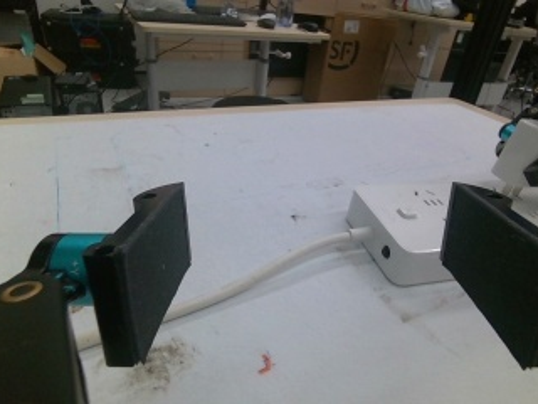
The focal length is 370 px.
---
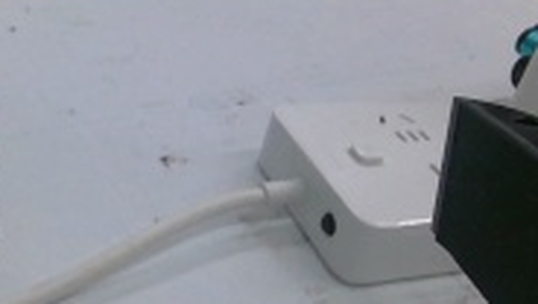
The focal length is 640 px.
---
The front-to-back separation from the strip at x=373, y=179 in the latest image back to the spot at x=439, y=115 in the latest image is 6.5 cm.
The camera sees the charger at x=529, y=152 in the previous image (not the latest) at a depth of 28.5 cm.
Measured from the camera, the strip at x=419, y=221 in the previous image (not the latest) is 26.1 cm away.
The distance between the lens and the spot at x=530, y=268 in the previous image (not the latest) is 7.2 cm.
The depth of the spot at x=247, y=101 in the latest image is 35.9 cm.
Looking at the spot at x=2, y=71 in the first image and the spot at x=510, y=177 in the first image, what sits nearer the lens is the spot at x=510, y=177 in the first image.
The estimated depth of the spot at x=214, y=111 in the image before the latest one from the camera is 50.0 cm.
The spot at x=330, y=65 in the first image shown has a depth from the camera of 256.1 cm.
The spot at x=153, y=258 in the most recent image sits 23.9 cm from the camera.
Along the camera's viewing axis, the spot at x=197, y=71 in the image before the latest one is 184.7 cm out.
